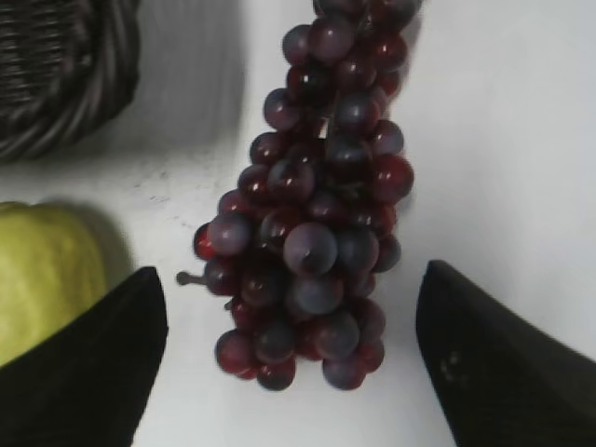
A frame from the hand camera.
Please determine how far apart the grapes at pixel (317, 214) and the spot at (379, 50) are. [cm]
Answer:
7.1 centimetres
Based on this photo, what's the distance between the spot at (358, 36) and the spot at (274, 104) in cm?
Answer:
4.1 centimetres
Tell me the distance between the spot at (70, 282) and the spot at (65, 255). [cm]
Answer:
1.1 centimetres
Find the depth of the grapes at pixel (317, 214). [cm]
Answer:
16.1 centimetres
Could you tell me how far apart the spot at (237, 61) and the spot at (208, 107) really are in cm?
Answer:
2.5 centimetres
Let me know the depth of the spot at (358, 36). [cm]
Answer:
17.6 centimetres
